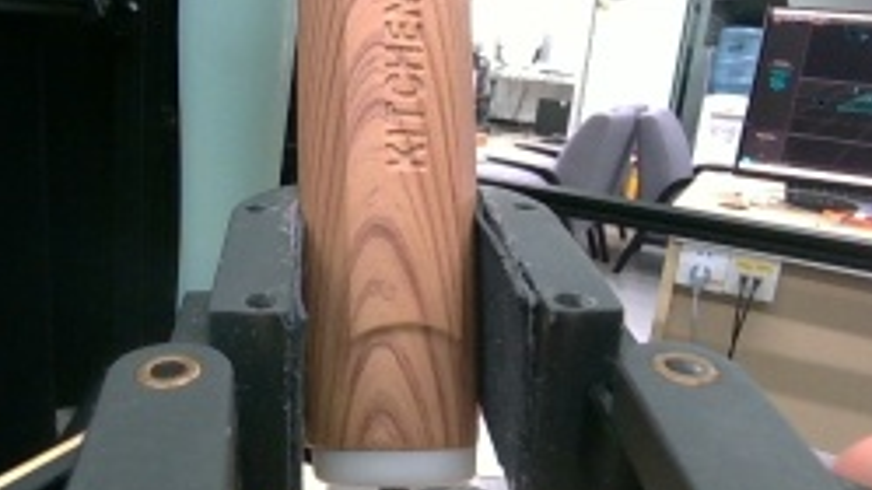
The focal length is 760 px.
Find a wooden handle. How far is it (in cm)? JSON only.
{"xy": [386, 117], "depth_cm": 9.6}
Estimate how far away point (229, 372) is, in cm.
7.1
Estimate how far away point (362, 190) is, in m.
0.095
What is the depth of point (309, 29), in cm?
10.3
